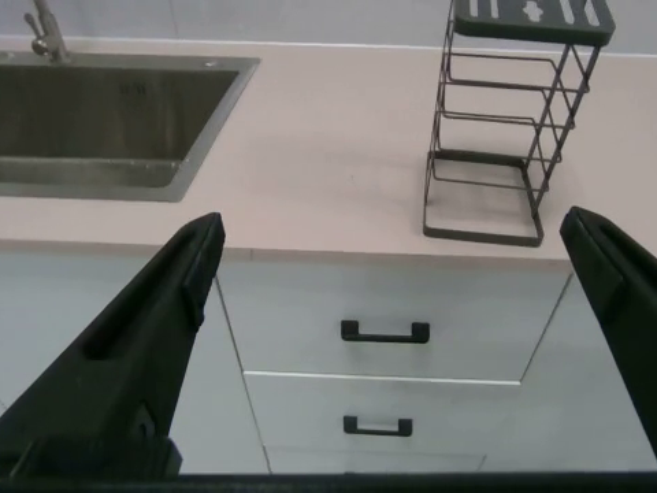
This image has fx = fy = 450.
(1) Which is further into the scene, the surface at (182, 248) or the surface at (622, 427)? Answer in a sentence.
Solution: Measured from the camera, the farther of the surface at (182, 248) and the surface at (622, 427) is the surface at (622, 427).
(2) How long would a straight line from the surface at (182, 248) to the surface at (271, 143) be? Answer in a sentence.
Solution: The Euclidean distance from the surface at (182, 248) to the surface at (271, 143) measures 50.0 centimeters.
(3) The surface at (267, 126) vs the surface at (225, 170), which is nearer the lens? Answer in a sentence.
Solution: Of the surface at (225, 170) and the surface at (267, 126), the one nearer the lens is the surface at (225, 170).
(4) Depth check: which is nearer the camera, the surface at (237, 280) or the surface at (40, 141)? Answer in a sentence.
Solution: Between the surface at (237, 280) and the surface at (40, 141), the lens is nearest to the surface at (237, 280).
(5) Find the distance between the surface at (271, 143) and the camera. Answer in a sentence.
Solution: From the viewpoint of this photo, the surface at (271, 143) is 59.4 centimeters away.
